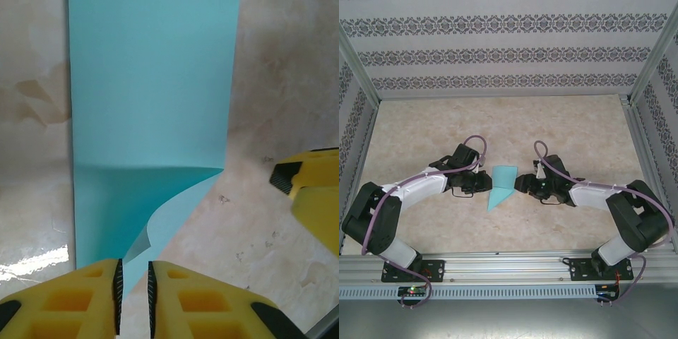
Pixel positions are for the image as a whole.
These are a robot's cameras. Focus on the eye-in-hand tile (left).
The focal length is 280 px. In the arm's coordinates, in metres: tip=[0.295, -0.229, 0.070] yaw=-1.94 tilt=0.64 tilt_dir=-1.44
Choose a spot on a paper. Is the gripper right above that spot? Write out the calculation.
Paper: pixel (152, 92)
Where the gripper would land: (74, 224)
Gap right in the picture: about 0.046 m
Gap up in the picture: about 0.067 m
Picture right, in the arm's axes = (cos(yaw), sin(yaw)) = (cos(-1.94), sin(-1.94)) = (-0.361, -0.933)
Picture up, in the arm's axes = (-sin(yaw), cos(yaw)) = (0.933, -0.361)
Move = gap right * picture right + gap up * picture up = 0.046 * (-0.361, -0.933) + 0.067 * (0.933, -0.361) = (0.046, -0.067) m
Target = tip + move = (0.295, -0.229) + (0.046, -0.067) = (0.341, -0.296) m
Length of the move = sqrt(0.046^2 + (-0.067)^2) = 0.081 m
Lined up (within 0.02 m)? 0.081 >= 0.02, so no
